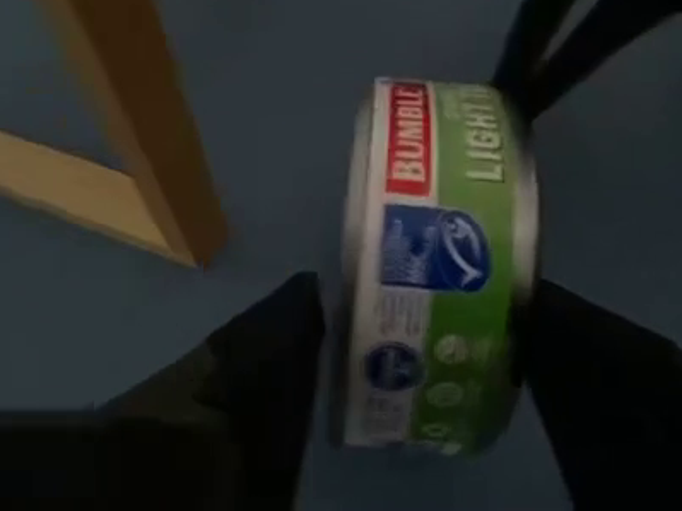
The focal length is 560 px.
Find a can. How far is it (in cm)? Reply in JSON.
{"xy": [441, 204], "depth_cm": 9.2}
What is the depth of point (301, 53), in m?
0.240
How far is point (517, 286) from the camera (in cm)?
9.2
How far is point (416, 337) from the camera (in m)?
0.091
